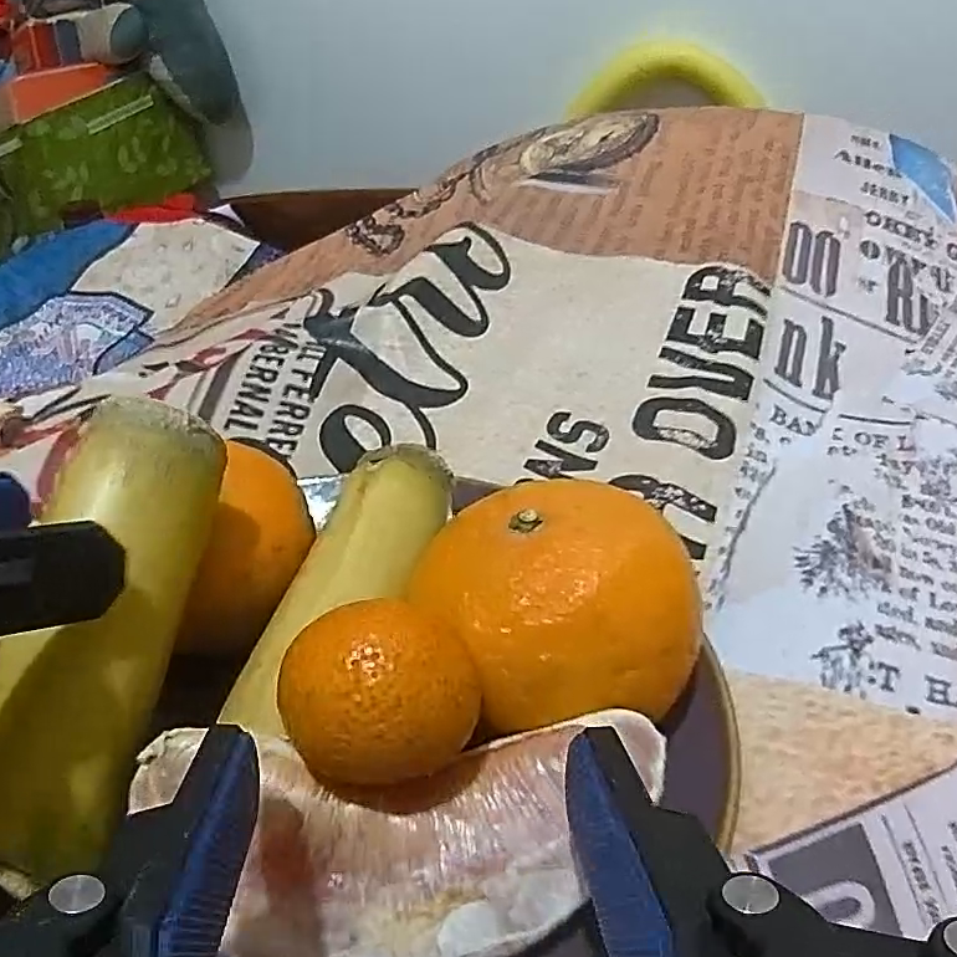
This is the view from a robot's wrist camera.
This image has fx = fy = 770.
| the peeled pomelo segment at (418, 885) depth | 13.0 cm. |
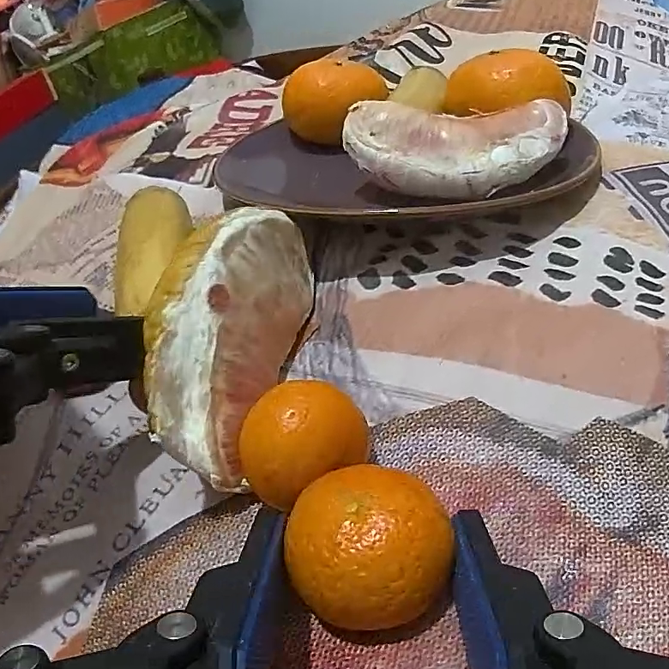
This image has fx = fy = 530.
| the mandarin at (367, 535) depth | 10.0 cm. |
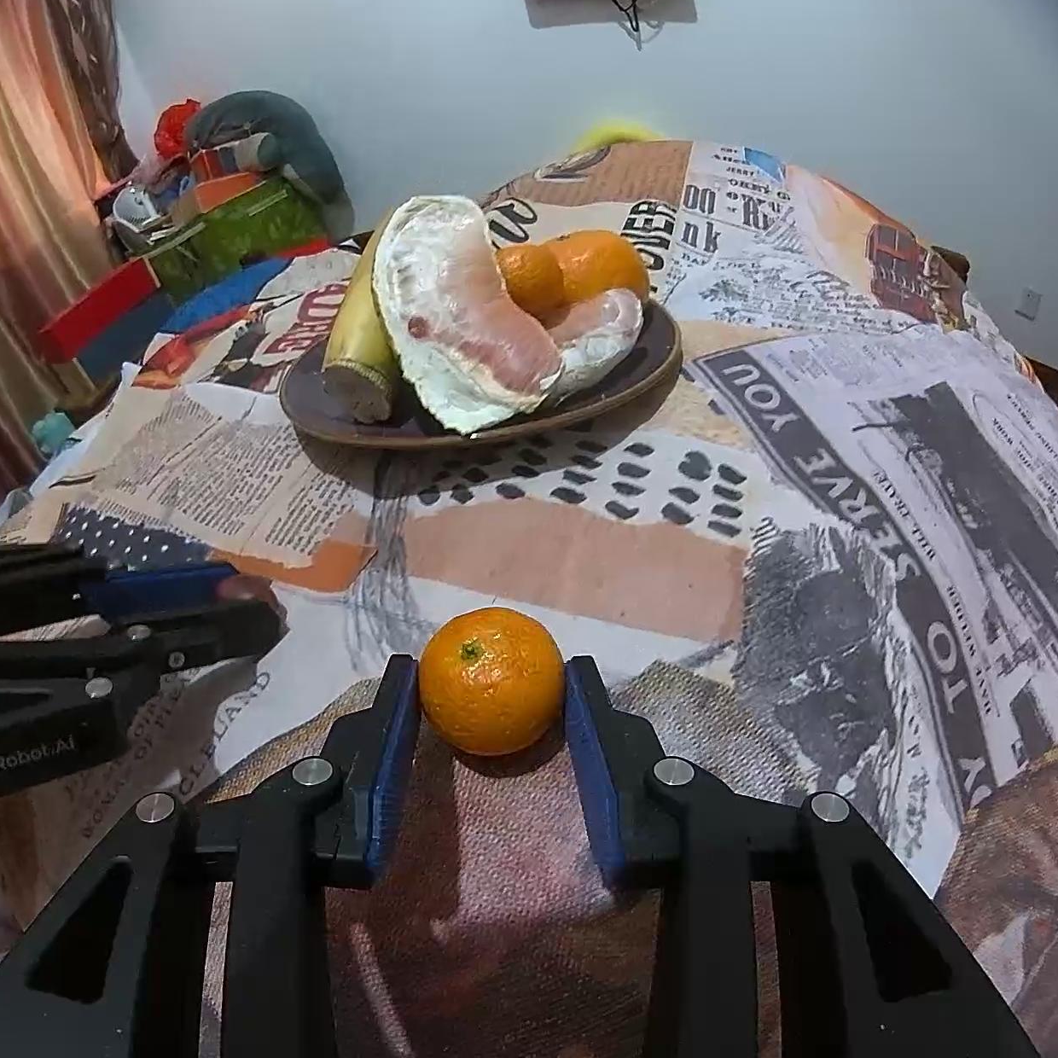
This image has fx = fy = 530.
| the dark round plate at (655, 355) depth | 20.5 cm. |
